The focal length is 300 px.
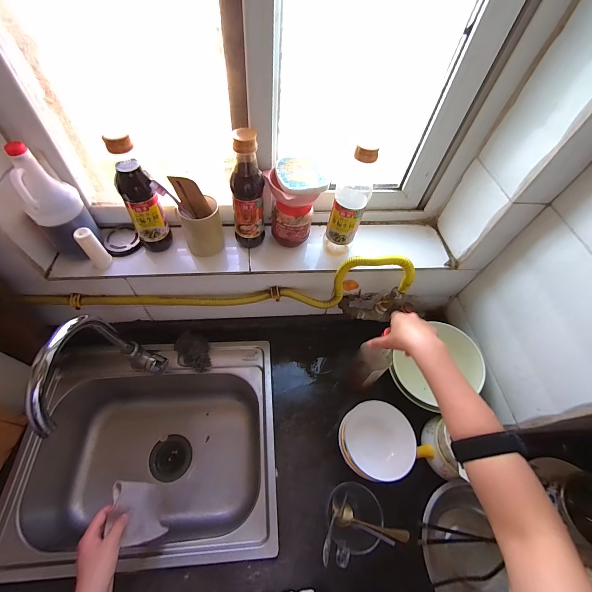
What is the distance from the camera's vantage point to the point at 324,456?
2.248 ft

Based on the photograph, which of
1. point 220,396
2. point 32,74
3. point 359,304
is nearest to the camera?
point 32,74

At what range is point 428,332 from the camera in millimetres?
462

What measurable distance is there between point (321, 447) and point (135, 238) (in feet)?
2.026

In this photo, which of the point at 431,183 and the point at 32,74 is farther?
the point at 431,183

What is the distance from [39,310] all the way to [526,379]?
1.004m

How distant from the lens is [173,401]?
87.7cm

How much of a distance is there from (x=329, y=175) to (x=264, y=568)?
79.8cm

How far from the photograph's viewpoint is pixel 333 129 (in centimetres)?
61.0

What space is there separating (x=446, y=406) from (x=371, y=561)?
0.485 metres

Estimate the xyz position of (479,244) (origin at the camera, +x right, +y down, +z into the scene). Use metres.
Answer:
(0.368, -0.108, 0.623)

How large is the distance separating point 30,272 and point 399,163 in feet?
2.534

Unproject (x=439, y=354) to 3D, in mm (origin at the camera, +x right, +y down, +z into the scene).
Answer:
(194, 78, 422)

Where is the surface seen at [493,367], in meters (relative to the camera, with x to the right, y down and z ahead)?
(0.437, 0.157, 0.697)

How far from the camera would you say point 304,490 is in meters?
0.649

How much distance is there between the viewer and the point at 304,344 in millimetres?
825

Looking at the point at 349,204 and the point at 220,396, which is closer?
the point at 349,204

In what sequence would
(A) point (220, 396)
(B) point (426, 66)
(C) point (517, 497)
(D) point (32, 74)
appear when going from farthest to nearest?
(A) point (220, 396) → (B) point (426, 66) → (D) point (32, 74) → (C) point (517, 497)

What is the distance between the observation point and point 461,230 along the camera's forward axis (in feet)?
2.210

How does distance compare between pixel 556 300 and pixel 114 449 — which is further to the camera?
pixel 114 449

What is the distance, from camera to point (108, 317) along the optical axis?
0.684 m

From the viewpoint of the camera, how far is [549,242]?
552 mm

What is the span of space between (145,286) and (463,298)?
0.764m
